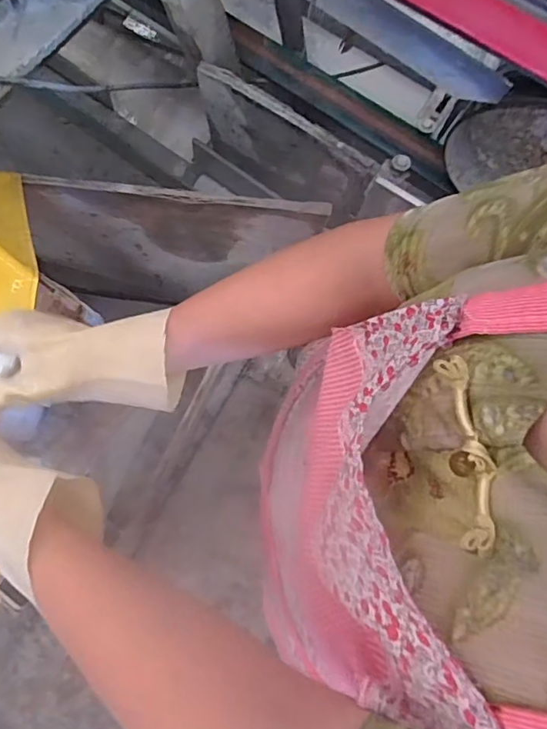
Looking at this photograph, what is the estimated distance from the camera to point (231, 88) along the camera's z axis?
0.732 meters

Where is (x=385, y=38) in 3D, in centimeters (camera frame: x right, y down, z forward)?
(13.6, -40.7, 61.6)

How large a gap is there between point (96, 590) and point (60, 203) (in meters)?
0.593

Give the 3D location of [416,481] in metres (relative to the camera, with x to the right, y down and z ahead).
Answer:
(0.064, 0.049, 0.280)

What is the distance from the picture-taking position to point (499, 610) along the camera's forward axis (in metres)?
0.211

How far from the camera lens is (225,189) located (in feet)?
3.798

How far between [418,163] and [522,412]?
747 millimetres

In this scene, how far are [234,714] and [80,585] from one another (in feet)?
0.302

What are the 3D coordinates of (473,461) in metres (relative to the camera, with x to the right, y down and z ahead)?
(0.078, 0.033, 0.241)

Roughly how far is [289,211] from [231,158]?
0.370m

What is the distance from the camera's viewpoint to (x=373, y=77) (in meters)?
1.056

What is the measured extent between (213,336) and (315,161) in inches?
20.65

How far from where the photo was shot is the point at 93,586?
291mm

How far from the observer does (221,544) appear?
1264 mm

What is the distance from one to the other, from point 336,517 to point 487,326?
102 millimetres

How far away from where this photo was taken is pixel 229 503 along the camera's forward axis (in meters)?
1.269

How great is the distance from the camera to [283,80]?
857mm

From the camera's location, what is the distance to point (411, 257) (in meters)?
0.327
